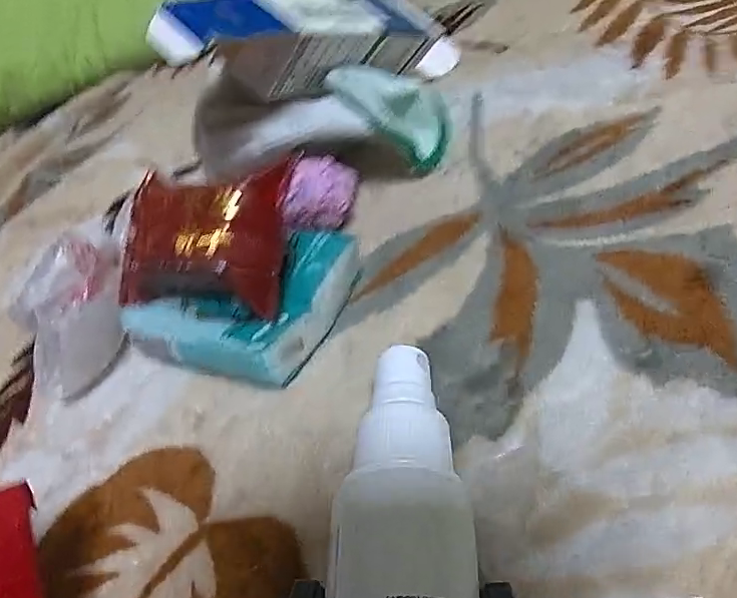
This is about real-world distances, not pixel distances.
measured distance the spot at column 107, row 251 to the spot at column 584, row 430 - 0.173 m
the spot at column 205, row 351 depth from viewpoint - 0.193 m
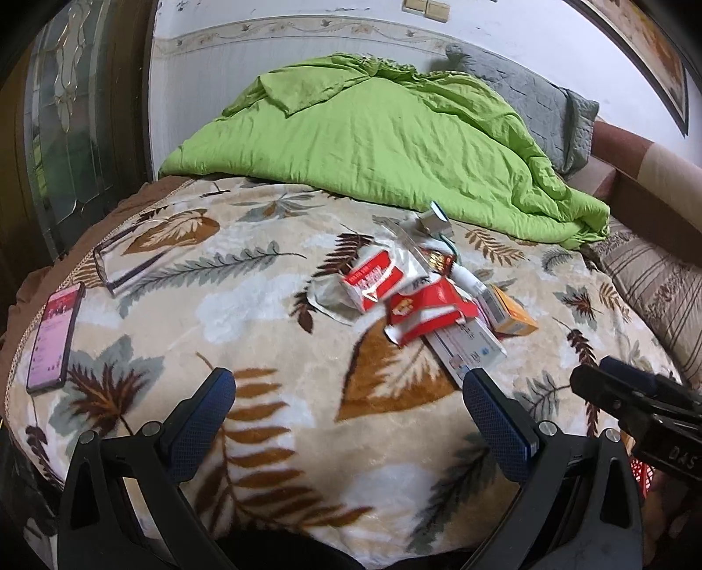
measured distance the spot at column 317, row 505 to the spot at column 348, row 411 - 0.077 m
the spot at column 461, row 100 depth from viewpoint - 0.628 m
